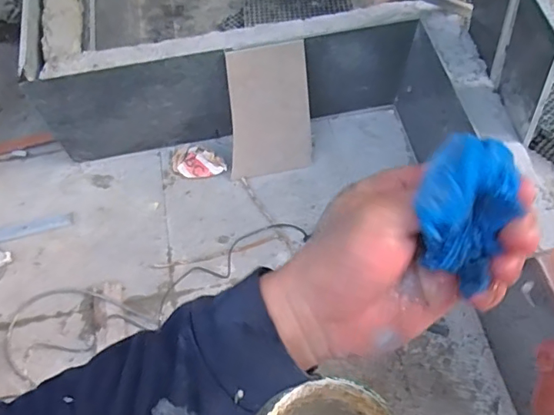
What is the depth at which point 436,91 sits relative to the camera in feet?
4.438

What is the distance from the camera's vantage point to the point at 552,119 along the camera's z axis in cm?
177.2

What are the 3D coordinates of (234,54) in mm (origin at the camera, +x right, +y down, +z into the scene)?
(-115, -412, 1329)

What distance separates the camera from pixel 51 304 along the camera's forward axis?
149.2cm

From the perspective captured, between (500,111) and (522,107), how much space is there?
0.098 metres

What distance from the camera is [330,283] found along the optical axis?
229 millimetres

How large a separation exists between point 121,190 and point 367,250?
146.3 centimetres

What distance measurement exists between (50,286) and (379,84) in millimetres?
1183

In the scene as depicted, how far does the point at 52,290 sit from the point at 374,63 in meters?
1.187

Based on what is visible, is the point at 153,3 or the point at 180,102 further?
the point at 153,3

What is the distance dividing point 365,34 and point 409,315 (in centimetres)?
128.2

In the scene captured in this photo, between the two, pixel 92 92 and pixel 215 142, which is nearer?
pixel 92 92

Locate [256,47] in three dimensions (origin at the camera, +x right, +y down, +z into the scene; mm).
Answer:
(-55, -434, 1339)

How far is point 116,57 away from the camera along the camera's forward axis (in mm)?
1334

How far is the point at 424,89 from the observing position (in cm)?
142.5

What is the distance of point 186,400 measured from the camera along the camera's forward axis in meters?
0.255

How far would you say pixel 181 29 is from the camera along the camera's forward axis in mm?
2083

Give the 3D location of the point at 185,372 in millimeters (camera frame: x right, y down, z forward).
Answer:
(-47, 84, 253)

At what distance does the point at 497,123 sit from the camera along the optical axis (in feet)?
4.115

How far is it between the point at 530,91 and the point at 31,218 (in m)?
1.434

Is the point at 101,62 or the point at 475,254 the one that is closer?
the point at 475,254

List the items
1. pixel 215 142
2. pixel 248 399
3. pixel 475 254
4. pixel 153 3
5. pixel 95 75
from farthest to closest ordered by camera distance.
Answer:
pixel 153 3
pixel 215 142
pixel 95 75
pixel 248 399
pixel 475 254

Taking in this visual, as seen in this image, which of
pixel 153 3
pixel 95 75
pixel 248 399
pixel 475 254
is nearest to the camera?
pixel 475 254
